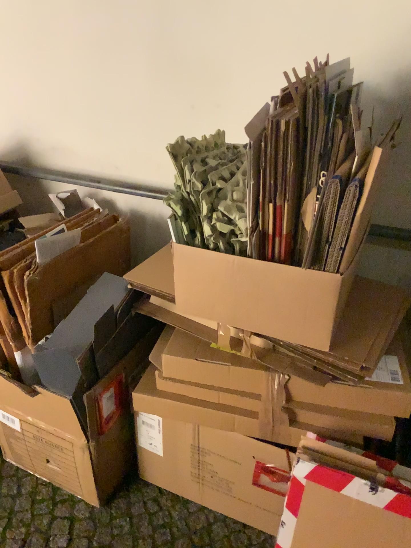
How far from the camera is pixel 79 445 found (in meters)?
1.34

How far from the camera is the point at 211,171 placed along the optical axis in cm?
106

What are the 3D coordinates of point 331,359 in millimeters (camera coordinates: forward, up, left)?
(1019, -206, -286)

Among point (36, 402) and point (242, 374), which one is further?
point (36, 402)

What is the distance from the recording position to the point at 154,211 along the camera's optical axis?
1.65 metres

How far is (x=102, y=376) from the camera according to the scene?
49.4 inches

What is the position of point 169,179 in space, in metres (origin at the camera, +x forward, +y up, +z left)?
(1.55, 0.30, 0.12)

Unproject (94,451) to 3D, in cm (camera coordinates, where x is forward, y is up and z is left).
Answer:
(138, -56, 34)

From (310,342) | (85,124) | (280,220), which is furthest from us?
(85,124)

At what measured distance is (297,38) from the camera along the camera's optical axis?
3.98ft

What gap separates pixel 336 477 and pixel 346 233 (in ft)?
1.63

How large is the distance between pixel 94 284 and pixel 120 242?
0.22m

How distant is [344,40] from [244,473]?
121cm

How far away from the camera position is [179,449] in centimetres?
137

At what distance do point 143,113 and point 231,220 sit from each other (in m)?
0.67

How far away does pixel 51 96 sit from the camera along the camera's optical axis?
1.59 meters

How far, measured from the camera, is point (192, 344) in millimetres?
1163

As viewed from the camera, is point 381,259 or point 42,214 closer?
point 381,259

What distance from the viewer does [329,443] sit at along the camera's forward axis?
105 centimetres

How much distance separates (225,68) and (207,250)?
0.61m

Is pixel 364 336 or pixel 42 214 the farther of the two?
pixel 42 214

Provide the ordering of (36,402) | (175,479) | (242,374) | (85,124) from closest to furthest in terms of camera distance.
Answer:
(242,374)
(36,402)
(175,479)
(85,124)

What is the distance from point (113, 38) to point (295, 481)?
134cm
